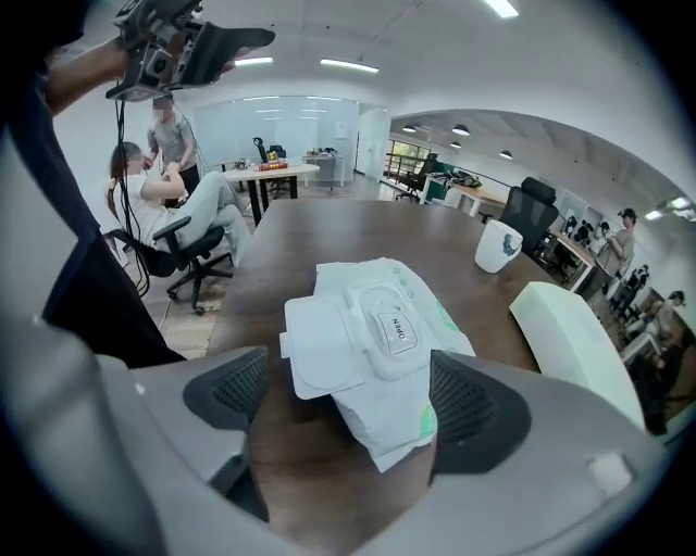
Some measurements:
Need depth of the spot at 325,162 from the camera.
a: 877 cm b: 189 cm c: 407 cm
c
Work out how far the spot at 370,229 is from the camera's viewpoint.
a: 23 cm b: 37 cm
b
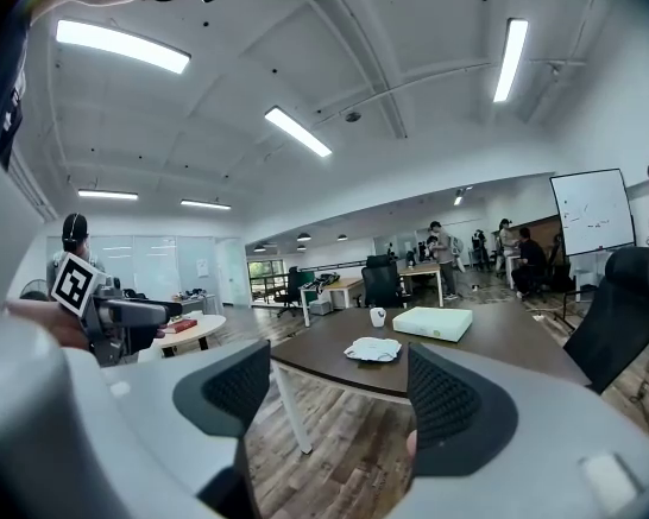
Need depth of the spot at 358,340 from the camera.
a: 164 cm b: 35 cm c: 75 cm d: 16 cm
c
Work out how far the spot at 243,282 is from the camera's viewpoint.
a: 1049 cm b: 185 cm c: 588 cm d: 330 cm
c
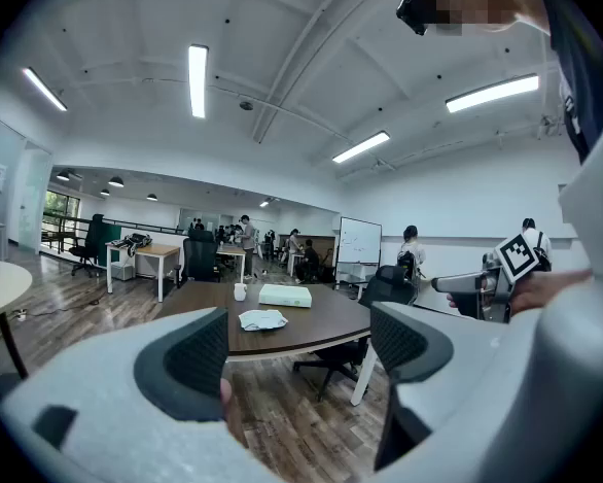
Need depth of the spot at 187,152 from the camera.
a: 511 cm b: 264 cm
b
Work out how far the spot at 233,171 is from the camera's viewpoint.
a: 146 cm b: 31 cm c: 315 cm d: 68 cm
c
